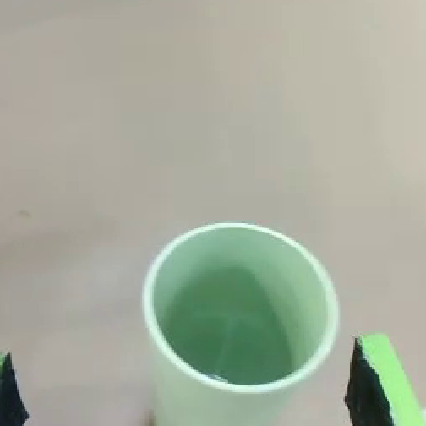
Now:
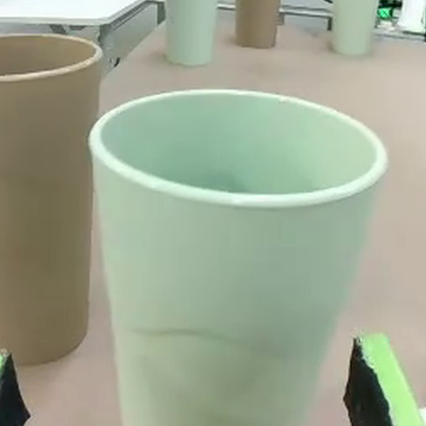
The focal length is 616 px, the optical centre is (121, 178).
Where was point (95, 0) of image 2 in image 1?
out of view
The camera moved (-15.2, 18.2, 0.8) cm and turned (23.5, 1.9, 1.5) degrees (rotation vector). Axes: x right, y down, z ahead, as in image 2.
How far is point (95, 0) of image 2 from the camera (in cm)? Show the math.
Match in image 1: out of view, so can't triangulate
Depth by eye: about 143.8 cm
